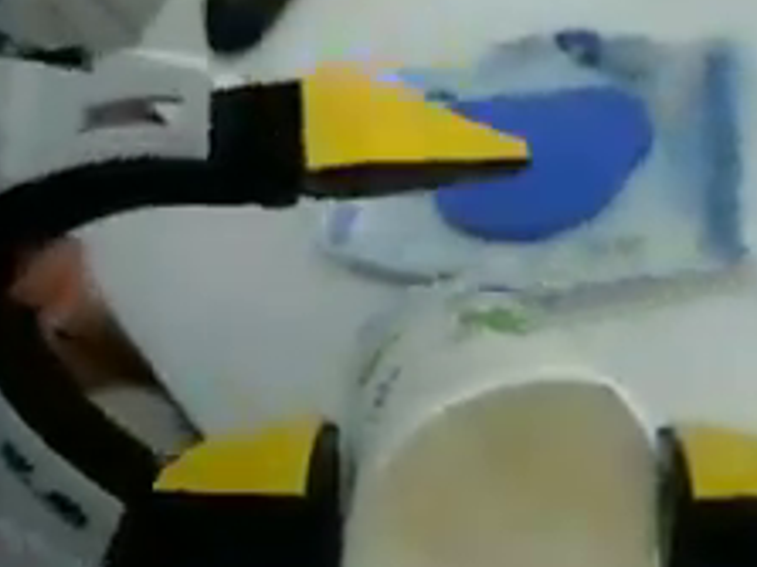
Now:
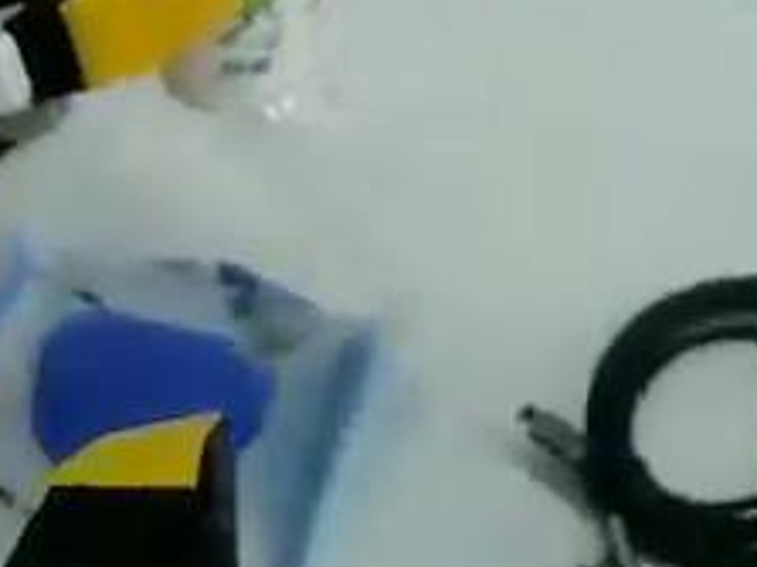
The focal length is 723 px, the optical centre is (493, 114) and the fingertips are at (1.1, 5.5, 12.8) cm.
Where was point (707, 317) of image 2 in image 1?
out of view
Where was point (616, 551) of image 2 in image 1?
out of view
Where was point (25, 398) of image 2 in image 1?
[425, 200]
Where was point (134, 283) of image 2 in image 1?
[482, 71]
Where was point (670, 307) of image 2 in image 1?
out of view
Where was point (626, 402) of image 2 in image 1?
out of view
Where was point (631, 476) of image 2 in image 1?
out of view
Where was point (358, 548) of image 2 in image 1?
out of view
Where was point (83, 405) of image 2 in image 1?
[487, 181]
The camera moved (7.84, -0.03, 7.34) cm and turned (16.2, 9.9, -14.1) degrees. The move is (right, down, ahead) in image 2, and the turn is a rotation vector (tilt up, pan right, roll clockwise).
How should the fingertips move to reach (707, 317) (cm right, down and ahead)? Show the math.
Match in image 1: out of view, so can't triangulate
Depth by eye ≈ 22.8 cm
Right of the camera ≈ 7.2 cm
Down from the camera ≈ 6.8 cm
Offset = (right, down, depth) − fingertips = (7.2, 6.8, 22.8) − (1.1, 5.5, 12.8) = (6.1, 1.3, 10.0) cm
Between the fingers? no
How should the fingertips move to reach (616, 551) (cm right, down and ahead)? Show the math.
Match in image 1: out of view, so can't triangulate
Depth by eye ≈ 16.6 cm
Right of the camera ≈ 3.3 cm
Down from the camera ≈ 11.7 cm
Offset = (right, down, depth) − fingertips = (3.3, 11.7, 16.6) − (1.1, 5.5, 12.8) = (2.2, 6.2, 3.8) cm
Between the fingers? no
